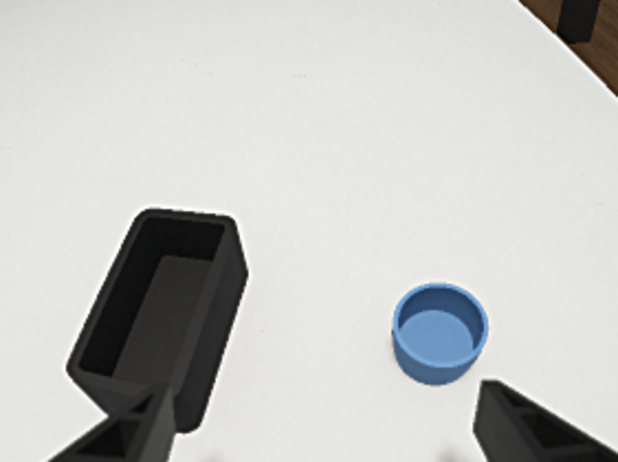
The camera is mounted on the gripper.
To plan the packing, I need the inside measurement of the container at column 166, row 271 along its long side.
approximately 7 cm

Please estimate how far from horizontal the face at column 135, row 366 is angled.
approximately 0 degrees

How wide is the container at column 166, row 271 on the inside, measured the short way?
approximately 3 cm

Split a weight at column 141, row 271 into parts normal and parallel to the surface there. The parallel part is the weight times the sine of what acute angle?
approximately 89 degrees

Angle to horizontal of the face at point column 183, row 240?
approximately 90 degrees

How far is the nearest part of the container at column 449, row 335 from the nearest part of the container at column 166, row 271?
approximately 6 cm

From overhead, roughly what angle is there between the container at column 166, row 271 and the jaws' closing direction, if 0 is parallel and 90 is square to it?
approximately 77 degrees

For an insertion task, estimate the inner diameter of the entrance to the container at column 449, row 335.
approximately 3 cm

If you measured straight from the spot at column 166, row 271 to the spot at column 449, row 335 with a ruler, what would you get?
approximately 12 cm

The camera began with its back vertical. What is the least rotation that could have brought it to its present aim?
approximately 50 degrees

